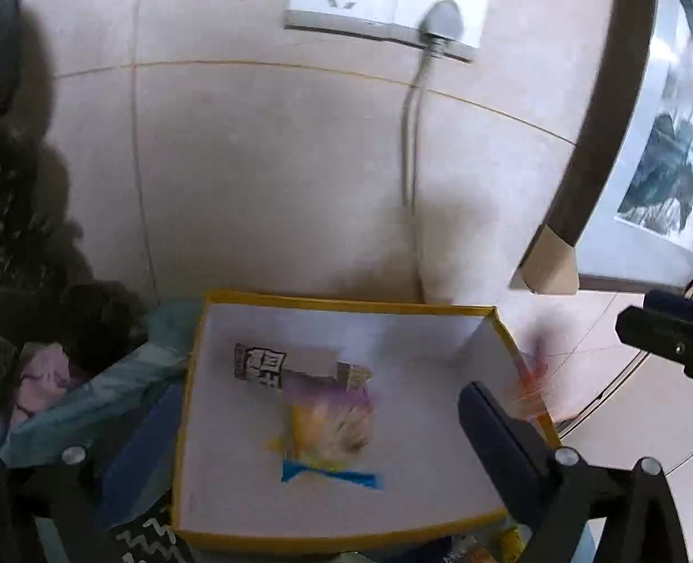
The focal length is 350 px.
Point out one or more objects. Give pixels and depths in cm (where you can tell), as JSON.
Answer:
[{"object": "tiled wall", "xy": [263, 181], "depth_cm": 31.2}, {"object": "grey cable", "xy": [411, 153]}, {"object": "yellow-rimmed box", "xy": [342, 533]}]

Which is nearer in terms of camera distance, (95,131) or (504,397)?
(95,131)

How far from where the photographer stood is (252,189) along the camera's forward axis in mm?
316

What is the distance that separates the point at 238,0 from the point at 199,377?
31.8 cm

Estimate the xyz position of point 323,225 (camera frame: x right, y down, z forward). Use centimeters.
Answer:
(-2.4, -5.8, 35.6)

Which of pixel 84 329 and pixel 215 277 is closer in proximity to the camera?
pixel 84 329

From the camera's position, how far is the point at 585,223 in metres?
0.34

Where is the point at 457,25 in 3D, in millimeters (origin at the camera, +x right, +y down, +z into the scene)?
(98, -213, 222)

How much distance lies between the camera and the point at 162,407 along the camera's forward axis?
86mm

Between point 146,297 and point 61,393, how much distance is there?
0.17 metres

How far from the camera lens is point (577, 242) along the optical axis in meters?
0.36

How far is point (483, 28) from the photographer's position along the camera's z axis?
23.7 centimetres

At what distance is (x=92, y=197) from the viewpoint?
0.921 feet

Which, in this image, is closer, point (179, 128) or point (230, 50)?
point (230, 50)

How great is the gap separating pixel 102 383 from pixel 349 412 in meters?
0.26

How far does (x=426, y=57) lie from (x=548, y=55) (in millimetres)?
144

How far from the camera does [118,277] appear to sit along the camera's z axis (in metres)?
0.35

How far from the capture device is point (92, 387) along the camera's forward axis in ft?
0.87
